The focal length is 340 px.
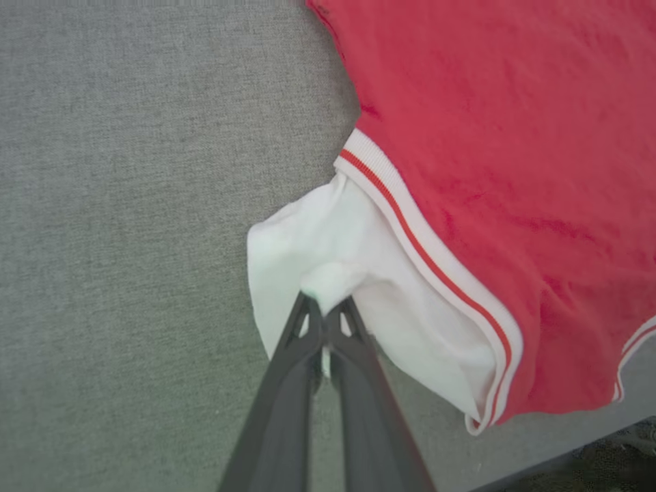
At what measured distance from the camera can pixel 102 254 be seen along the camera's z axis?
0.453 ft

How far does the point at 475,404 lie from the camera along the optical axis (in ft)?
0.445

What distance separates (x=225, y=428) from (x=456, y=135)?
0.165m

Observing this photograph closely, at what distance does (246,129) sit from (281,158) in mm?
22

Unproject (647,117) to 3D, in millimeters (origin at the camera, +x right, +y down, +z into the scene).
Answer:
(185, -75, 183)

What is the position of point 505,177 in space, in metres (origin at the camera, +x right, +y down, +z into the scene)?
(0.084, -0.033, 0.157)

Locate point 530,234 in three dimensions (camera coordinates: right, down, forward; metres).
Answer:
(0.095, -0.005, 0.156)

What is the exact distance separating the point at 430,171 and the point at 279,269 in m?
0.081

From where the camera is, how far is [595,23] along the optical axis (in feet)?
0.636

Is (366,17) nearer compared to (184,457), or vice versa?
(184,457)

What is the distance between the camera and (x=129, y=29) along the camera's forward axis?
152 mm

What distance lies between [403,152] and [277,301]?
3.37 inches

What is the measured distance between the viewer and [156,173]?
0.480ft

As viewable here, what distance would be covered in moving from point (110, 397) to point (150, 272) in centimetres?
5.1

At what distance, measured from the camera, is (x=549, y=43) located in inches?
7.18

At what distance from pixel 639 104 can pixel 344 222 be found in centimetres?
19.5

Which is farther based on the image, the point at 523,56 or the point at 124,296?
the point at 523,56

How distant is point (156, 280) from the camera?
0.456 ft

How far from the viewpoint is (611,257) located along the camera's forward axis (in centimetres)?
15.9

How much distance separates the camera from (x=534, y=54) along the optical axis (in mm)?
178

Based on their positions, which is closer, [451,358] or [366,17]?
[451,358]
